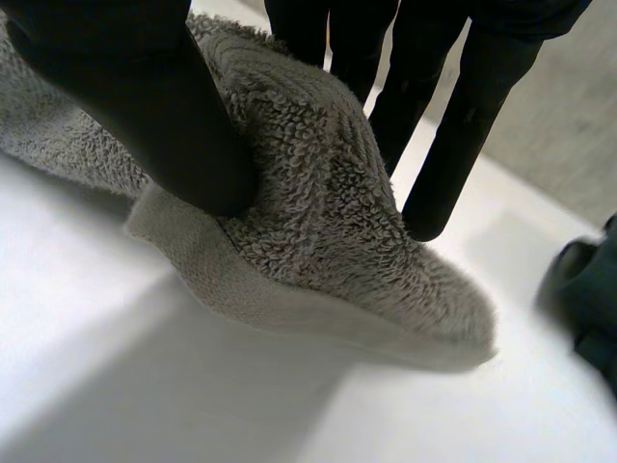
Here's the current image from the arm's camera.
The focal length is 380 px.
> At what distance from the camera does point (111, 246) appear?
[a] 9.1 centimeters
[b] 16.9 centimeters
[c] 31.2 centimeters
b
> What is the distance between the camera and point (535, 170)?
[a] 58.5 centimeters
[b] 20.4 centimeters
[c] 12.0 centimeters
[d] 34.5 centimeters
a
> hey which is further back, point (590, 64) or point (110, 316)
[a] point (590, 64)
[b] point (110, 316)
a
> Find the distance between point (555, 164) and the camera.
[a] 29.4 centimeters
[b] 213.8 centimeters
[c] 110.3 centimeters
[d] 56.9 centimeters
d
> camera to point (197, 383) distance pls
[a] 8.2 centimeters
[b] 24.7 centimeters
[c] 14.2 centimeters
c
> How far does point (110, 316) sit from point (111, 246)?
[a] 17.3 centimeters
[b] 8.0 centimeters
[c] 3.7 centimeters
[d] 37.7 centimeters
c
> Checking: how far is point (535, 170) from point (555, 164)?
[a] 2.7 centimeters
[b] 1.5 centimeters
a
